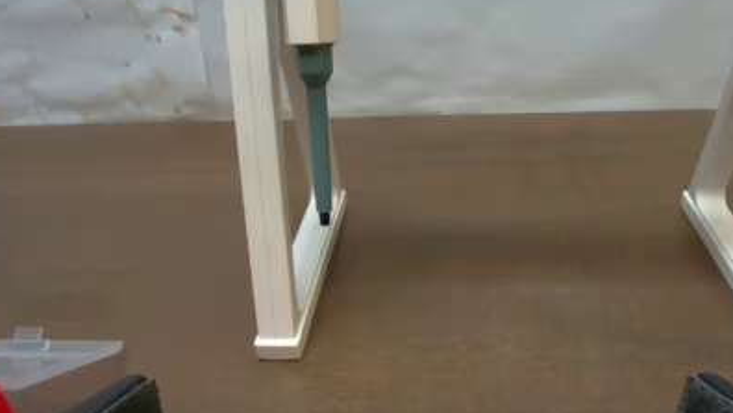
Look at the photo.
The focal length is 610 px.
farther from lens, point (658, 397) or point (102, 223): Point (102, 223)
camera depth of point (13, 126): 68 centimetres
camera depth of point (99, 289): 42 centimetres
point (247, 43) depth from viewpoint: 30 centimetres
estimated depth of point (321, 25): 27 centimetres
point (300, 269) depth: 40 centimetres
